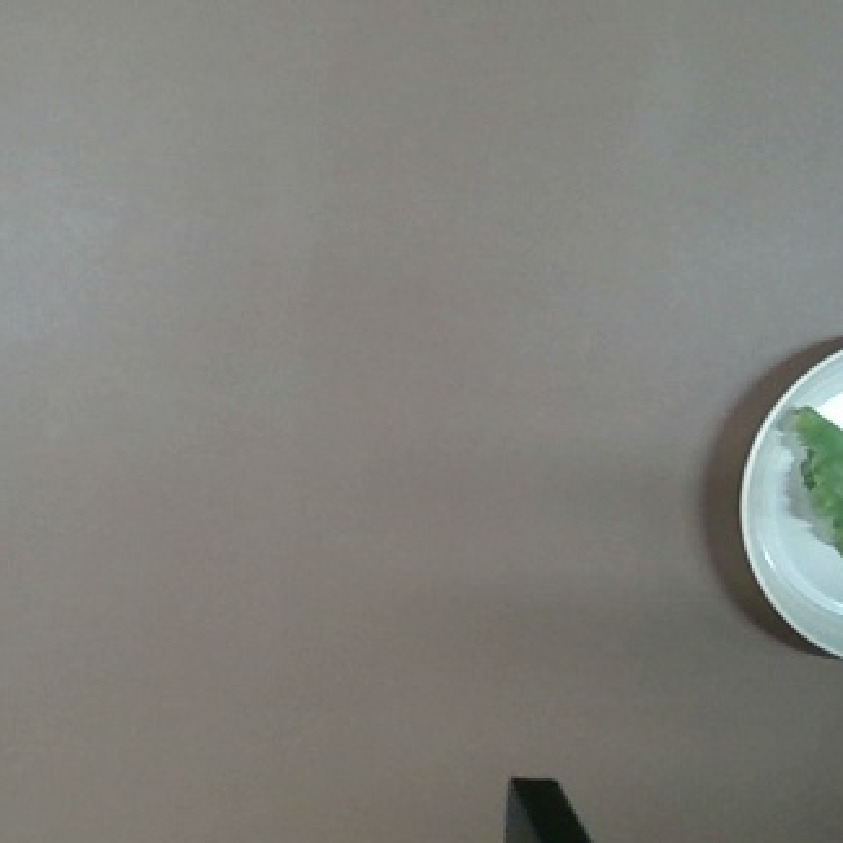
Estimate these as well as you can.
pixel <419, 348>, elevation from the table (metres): 0.000
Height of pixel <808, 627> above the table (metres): 0.023
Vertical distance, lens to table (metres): 0.606
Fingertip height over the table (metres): 0.448
